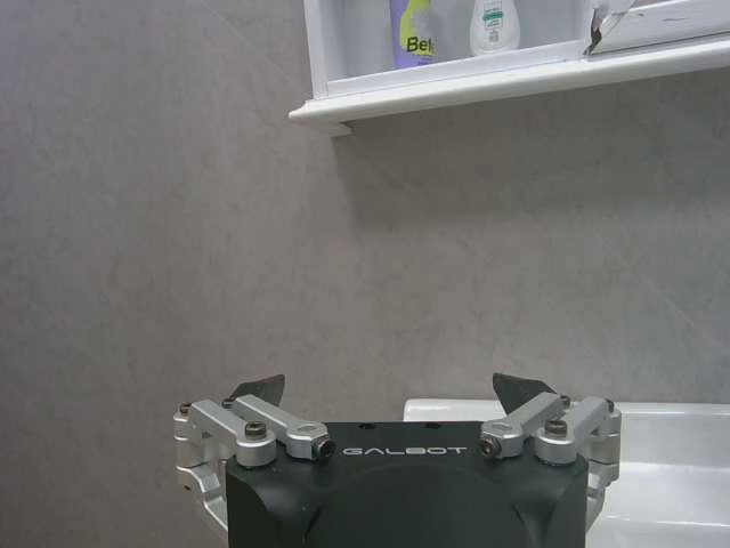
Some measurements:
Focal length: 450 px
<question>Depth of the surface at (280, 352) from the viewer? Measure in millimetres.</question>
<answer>668</answer>
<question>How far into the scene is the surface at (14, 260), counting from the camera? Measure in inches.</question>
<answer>30.4</answer>
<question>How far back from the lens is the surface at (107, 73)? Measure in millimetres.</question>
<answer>660</answer>
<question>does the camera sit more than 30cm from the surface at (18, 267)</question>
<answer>Yes</answer>
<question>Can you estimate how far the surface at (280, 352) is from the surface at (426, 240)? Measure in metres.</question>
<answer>0.276</answer>
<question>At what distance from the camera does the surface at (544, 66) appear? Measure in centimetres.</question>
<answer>41.3</answer>
